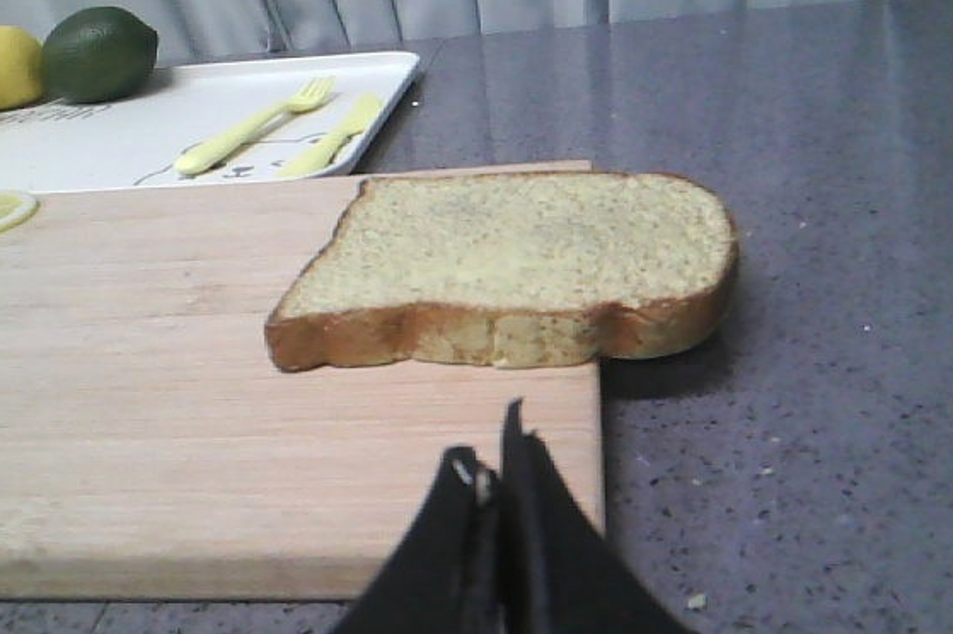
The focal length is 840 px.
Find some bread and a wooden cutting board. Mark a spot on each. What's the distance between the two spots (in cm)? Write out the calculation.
Bread: pixel (529, 270), depth ≈ 26.4 cm
Wooden cutting board: pixel (132, 454), depth ≈ 22.9 cm
Gap in the image plane ≈ 12.1 cm
Depth gap = 26.4 − 22.9 = 3.5 cm
Straight-line distance = √(gap in the image plane² + depth gap²) = √(12.1² + 3.5²) = 12.6 cm
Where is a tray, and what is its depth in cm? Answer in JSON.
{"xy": [123, 144], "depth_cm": 52.9}
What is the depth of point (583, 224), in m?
0.291
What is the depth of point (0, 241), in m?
0.375
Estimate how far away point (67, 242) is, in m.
0.365
